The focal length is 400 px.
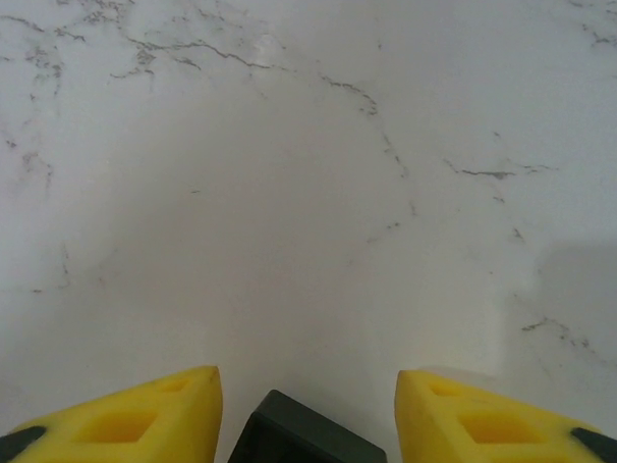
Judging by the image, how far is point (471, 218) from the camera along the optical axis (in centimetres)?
10.3

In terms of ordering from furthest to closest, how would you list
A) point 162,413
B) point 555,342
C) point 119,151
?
point 119,151, point 555,342, point 162,413

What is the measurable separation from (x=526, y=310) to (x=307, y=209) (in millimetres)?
61

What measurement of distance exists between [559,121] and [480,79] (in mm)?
23

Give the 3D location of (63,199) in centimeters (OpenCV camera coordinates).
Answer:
(-7.4, -1.0, 11.9)

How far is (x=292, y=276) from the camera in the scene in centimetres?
10.8

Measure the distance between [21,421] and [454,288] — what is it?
0.13 meters

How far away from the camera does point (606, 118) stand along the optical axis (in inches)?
3.99

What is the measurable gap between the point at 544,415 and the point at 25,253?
13.8 centimetres

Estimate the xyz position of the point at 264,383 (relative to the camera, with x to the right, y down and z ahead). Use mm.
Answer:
(-12, 40, 105)

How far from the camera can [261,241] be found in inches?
4.32

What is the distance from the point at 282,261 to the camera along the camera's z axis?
10.8 centimetres

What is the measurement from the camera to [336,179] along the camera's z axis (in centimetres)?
10.9

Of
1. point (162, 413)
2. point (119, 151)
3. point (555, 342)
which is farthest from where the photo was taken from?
point (119, 151)

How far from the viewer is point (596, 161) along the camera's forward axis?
0.10 meters

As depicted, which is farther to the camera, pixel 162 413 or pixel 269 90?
pixel 269 90

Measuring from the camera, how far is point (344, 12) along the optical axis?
4.50 inches

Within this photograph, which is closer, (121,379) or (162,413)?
(162,413)

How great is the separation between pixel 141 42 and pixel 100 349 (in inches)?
3.63

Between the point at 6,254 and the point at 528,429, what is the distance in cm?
14.1

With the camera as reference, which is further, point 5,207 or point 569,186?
point 5,207

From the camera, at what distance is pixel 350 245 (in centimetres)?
10.6

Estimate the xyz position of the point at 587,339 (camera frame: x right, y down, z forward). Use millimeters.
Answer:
(68, 26, 96)
